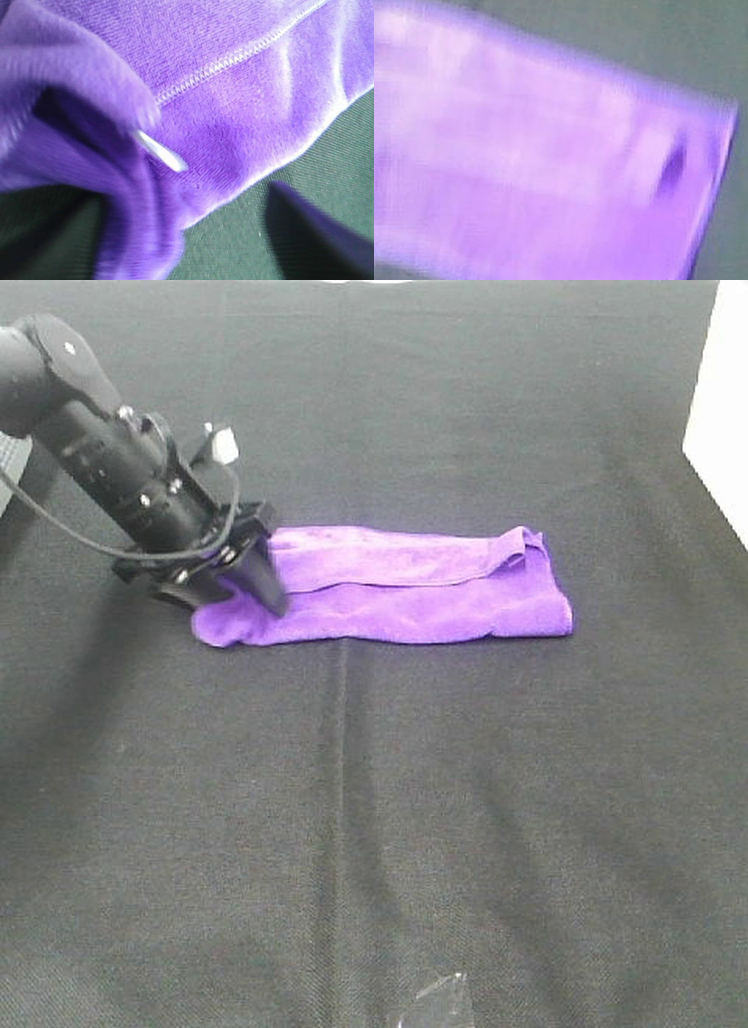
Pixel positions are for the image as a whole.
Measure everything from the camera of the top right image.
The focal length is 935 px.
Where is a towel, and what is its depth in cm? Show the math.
Position in the image: (502, 173)
Edge pixels: (424, 273), (507, 27)
Span in the image = √((507 − 424)² + (273 − 27)²) = 260 px
True span ≈ 13.4 cm
Distance = focal length × true span / span in the image = 935 × 13.4 / 260 = 48.2 cm
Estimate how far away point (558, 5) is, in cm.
49.0
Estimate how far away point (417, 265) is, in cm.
46.6
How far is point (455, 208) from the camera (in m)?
0.467
